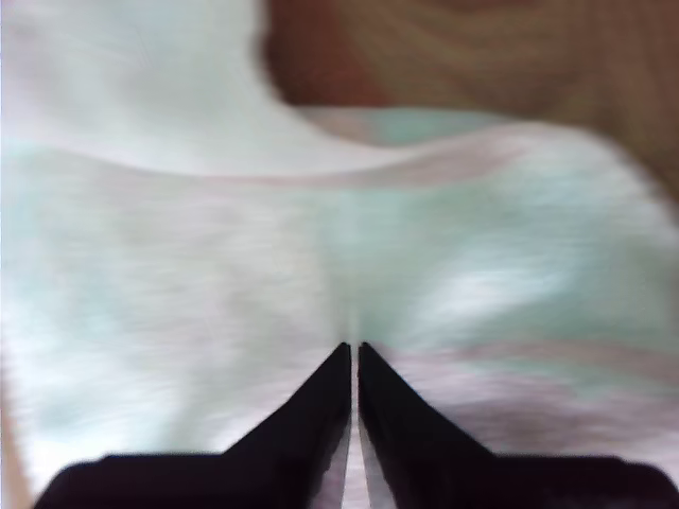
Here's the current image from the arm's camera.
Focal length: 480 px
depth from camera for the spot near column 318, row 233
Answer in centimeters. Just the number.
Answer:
14.0
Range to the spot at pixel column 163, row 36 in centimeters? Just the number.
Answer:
17.2
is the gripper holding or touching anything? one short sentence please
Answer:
its dark fingertips are closed together right over the material below and may be touching it, but it's too blurry to be sure.
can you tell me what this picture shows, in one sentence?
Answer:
a blurry close-up of pale green, white and pinkish fabric over a brown surface, with two dark gripper fingers at the bottom.
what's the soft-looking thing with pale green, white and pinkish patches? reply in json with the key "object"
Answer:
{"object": "piece of cloth"}
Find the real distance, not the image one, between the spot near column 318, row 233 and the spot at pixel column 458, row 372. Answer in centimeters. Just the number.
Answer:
5.5
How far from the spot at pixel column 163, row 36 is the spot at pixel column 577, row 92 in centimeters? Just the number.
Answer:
13.9
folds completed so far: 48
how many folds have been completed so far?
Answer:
48 folds
